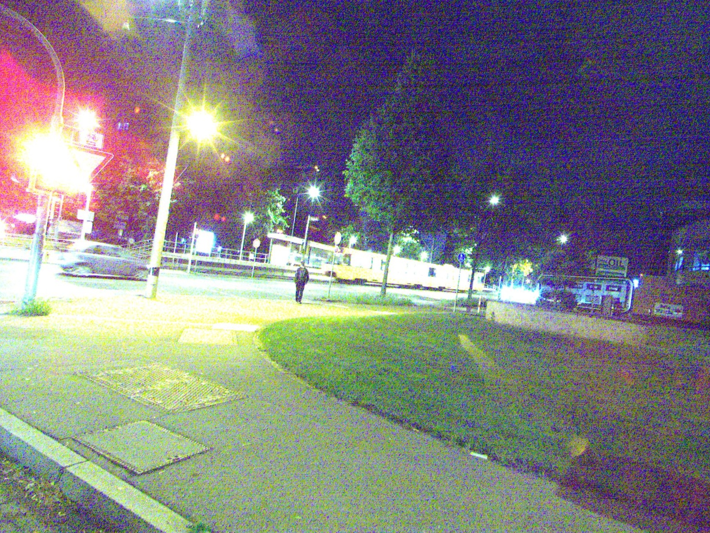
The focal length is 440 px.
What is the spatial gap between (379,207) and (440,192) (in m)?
3.53

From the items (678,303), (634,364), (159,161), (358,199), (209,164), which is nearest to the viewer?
(634,364)

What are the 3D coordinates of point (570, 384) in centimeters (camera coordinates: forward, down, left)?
(523, 139, -265)

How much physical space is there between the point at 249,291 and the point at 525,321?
16979mm

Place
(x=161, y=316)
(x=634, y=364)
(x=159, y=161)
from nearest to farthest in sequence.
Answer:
(x=634, y=364) < (x=161, y=316) < (x=159, y=161)

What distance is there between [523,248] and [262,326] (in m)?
38.4

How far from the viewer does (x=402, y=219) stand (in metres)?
24.7

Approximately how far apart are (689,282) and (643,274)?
8.42 meters

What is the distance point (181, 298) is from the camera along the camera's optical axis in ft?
49.5

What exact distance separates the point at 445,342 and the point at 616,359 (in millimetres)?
2411

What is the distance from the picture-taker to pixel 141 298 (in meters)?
13.6

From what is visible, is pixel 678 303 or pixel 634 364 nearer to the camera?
pixel 634 364

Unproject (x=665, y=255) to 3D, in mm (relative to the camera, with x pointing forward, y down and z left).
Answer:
(54276, -1403, -39769)

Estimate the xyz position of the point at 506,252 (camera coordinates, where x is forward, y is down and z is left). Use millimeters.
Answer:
(36200, -1089, -12785)

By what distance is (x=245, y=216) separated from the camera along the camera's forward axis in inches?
2181

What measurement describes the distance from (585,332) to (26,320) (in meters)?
9.92

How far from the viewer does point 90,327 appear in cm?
777

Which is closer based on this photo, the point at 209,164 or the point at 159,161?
the point at 159,161

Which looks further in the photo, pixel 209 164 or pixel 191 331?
pixel 209 164

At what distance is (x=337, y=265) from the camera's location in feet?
140

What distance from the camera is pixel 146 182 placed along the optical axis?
4822cm

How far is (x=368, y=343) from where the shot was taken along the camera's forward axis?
711 cm

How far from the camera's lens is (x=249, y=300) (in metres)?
17.4
